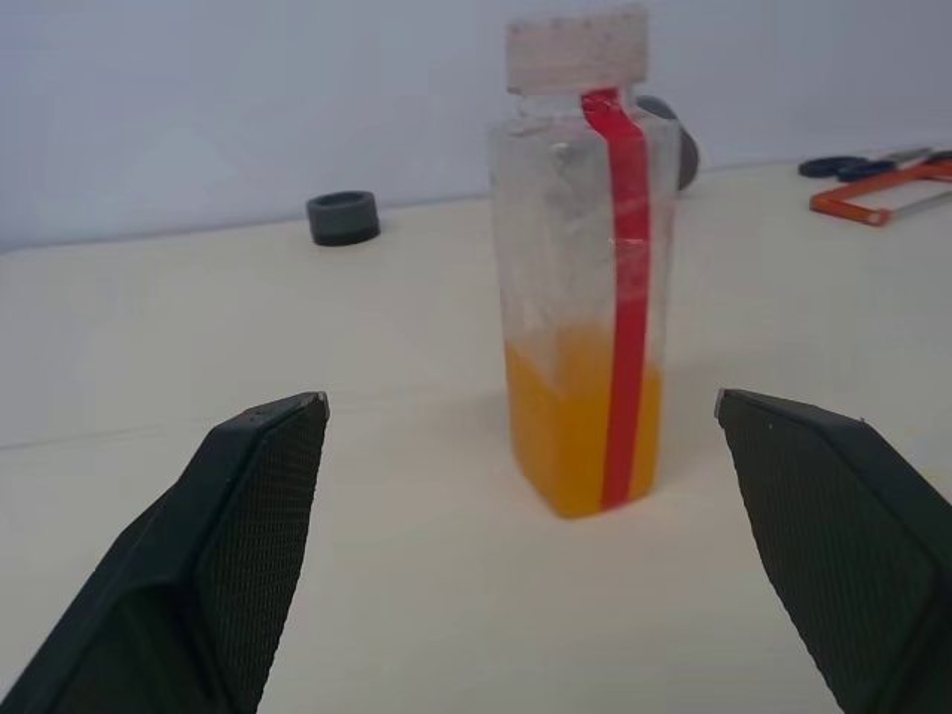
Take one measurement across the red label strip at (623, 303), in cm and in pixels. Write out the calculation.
Actual span: about 11.8 cm
Edge pixels: (612, 89), (632, 463)
Span in the image = sqrt((632 - 612)^2 + (463 - 89)^2) = 375 px
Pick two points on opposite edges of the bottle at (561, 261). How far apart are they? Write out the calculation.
Actual span: about 5.3 cm
Edge pixels: (499, 261), (668, 261)
Span in the image = 668 - 499 = 169 px
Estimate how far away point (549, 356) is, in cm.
18.4
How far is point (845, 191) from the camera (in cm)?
49.9
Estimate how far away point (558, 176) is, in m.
0.16
